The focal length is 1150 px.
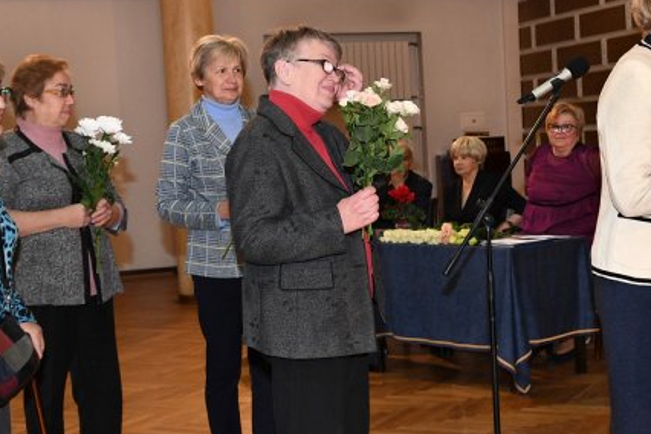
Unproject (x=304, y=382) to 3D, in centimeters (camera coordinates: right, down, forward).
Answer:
(-5, 45, 316)

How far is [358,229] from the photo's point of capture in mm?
3203

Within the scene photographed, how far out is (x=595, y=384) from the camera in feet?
19.9

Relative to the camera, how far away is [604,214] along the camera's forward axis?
289cm

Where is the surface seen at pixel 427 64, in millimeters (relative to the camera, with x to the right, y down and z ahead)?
(1205, -1800, 13540)

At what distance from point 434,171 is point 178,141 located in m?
9.58

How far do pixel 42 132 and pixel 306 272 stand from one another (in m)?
1.38

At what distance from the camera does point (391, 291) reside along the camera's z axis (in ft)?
21.2

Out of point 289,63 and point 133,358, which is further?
point 133,358

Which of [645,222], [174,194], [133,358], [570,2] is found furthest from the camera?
[570,2]

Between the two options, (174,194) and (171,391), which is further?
(171,391)

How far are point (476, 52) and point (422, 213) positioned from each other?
271 inches

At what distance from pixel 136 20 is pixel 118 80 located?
0.70 m

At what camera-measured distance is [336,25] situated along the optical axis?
13341 mm

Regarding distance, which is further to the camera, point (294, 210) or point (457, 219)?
point (457, 219)

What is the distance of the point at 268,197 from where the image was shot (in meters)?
3.06

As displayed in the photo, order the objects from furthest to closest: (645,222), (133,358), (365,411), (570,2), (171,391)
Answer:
(570,2) → (133,358) → (171,391) → (365,411) → (645,222)

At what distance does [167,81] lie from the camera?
9836 millimetres

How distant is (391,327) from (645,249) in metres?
3.72

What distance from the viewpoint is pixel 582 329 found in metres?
6.05

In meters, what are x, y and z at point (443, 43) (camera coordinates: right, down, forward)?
(1.41, -2.06, 13.58)

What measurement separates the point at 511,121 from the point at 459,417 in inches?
340

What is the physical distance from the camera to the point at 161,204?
4349mm
